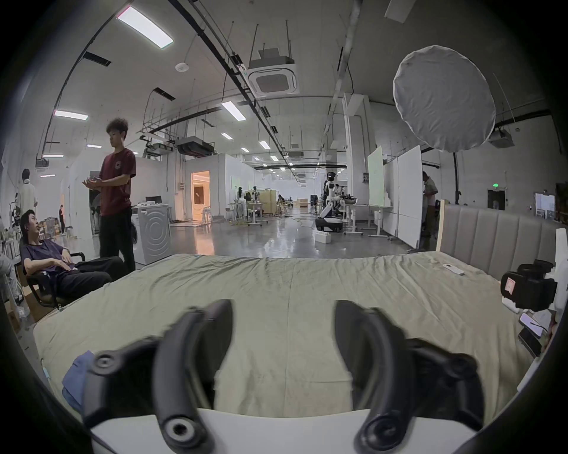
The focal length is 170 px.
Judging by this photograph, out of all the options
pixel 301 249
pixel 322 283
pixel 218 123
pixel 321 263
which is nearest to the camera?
pixel 322 283

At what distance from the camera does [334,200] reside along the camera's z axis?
4.093 metres

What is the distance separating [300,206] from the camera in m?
7.578

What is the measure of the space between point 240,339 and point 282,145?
890.0 cm

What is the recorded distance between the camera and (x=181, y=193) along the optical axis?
6.677m

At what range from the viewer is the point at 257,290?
2.121ft

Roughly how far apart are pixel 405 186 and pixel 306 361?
3.447 meters

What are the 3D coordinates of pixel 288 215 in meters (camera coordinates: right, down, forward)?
(0.194, -0.552, 7.299)

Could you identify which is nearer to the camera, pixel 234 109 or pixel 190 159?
pixel 234 109

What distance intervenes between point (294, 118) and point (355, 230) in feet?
18.162

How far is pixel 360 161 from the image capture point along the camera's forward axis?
5.355 m

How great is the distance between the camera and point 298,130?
7168 mm

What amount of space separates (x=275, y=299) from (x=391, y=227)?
150.47 inches

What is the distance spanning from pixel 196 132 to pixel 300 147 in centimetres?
504.6

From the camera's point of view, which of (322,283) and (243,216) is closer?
(322,283)

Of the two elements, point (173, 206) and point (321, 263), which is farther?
point (173, 206)

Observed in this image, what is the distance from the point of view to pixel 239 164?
7656 mm

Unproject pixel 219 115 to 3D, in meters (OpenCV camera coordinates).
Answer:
(-2.686, -4.675, 5.695)

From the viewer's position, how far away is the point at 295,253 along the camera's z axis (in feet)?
8.894

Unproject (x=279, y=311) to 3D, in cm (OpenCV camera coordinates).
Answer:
(-1.4, 27.3, 50.6)

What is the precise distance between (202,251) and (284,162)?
20.664 ft

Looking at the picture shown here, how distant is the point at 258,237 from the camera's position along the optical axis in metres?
3.904

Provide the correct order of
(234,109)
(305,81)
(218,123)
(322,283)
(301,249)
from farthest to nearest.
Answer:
(218,123) > (305,81) > (234,109) > (301,249) > (322,283)
